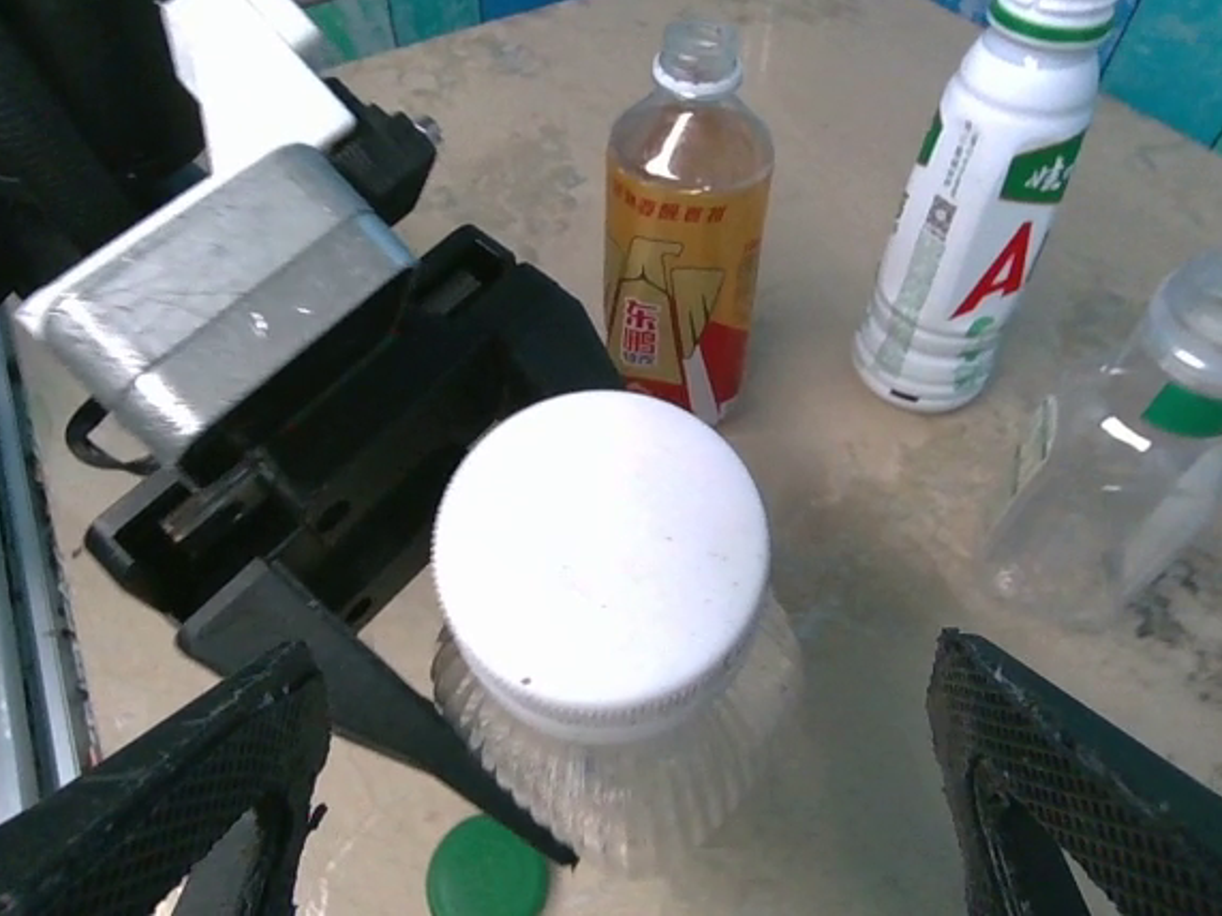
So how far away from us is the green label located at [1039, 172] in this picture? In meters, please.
0.306
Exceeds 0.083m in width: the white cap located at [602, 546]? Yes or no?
No.
